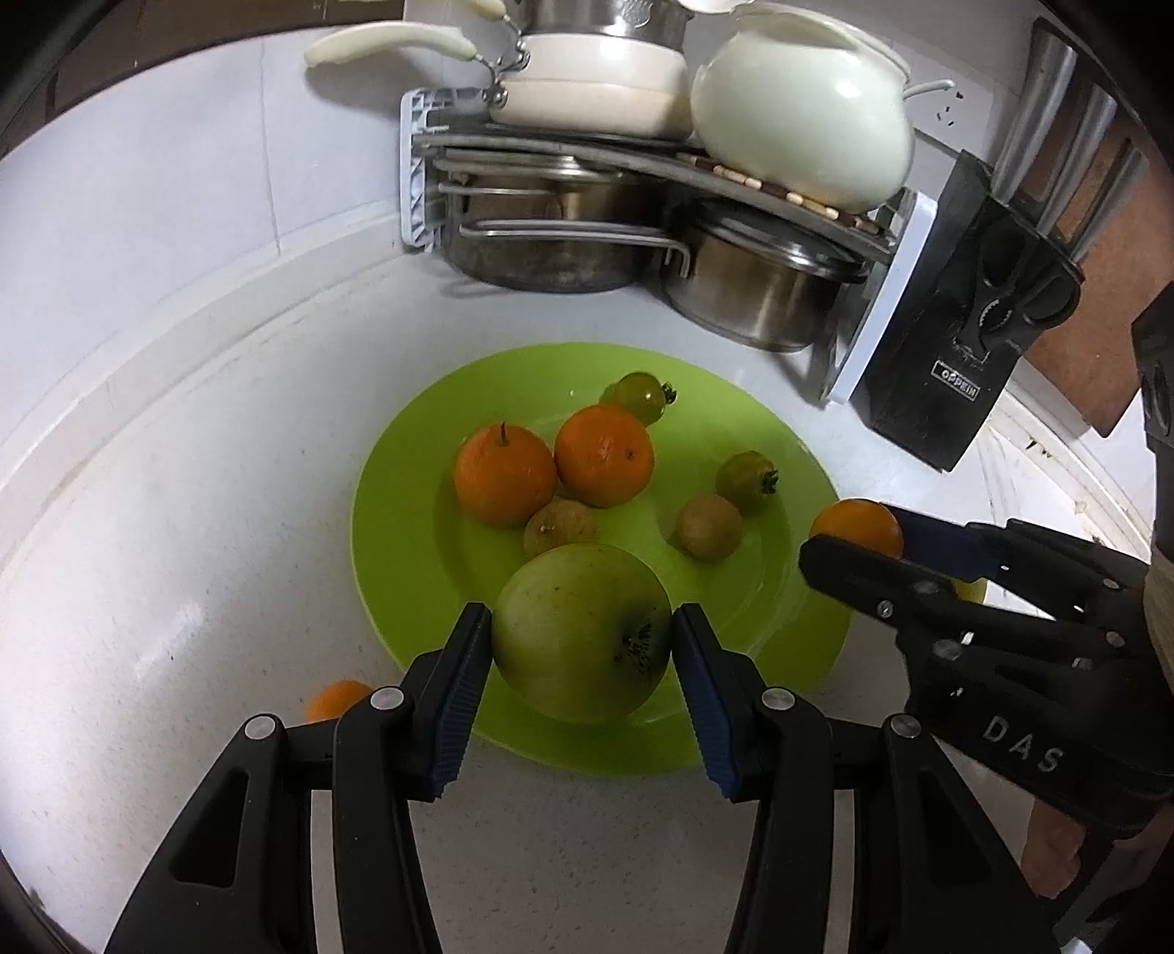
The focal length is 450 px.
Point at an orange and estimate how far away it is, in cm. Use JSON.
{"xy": [605, 459], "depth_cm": 17.7}
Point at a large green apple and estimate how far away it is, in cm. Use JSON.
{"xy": [580, 621], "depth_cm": 9.9}
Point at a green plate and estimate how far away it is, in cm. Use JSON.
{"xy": [422, 558], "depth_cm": 16.1}
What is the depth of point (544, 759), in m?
0.117
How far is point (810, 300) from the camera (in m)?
0.291
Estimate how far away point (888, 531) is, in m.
0.126
